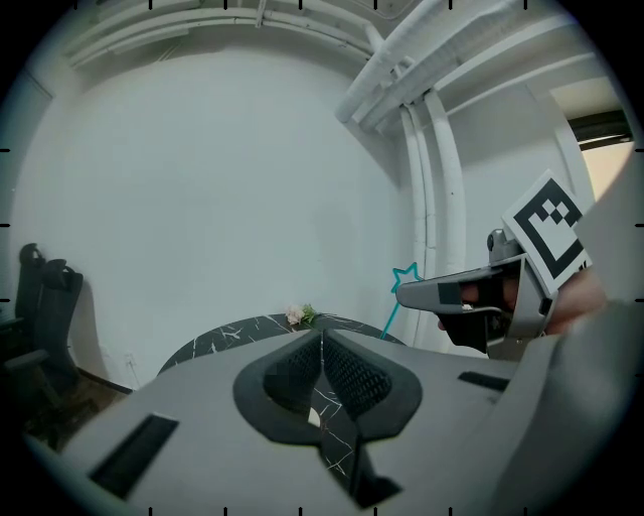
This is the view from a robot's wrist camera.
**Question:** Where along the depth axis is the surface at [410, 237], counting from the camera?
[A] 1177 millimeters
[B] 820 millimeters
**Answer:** A

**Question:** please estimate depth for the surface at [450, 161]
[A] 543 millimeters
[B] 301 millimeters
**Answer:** A

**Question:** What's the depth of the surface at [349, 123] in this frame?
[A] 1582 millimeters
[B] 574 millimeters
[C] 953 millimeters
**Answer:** C

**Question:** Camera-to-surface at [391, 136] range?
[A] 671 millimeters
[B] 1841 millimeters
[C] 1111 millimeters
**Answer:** C

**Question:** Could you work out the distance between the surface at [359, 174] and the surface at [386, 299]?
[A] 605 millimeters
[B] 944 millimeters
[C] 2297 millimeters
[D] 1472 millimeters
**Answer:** B

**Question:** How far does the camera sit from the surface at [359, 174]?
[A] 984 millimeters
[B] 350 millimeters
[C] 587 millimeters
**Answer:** A

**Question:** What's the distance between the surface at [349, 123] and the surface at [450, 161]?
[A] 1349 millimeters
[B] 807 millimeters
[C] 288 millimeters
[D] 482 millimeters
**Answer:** B

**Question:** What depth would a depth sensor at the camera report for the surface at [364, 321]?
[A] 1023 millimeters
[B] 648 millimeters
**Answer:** A

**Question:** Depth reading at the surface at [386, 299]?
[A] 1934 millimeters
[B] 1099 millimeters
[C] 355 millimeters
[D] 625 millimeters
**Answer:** B

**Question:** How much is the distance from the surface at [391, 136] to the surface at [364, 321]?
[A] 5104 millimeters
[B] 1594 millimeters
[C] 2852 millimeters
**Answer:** B

